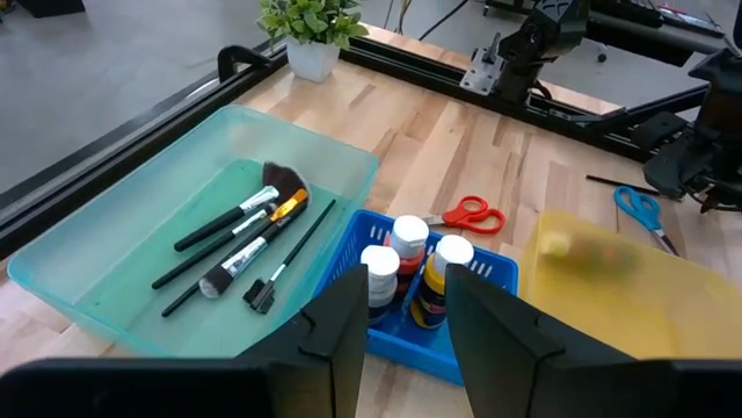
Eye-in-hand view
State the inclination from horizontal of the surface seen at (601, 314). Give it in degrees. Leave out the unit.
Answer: 1
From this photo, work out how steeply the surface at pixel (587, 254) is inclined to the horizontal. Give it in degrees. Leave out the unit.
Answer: 87
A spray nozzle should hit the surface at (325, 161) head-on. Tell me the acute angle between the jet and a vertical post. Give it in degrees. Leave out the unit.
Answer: 86
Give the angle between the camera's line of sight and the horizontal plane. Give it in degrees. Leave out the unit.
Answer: 46
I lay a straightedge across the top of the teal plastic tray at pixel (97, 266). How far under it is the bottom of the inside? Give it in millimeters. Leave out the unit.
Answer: 63
